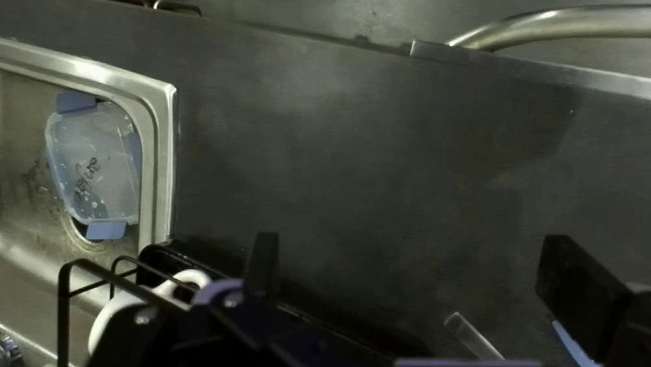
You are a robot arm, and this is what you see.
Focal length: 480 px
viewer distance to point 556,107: 12.4 in.
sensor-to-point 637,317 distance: 4.2 in.
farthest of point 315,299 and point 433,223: Point 315,299.
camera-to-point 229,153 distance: 17.0 in.
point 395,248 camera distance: 15.1 in.
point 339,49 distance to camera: 14.5 in.
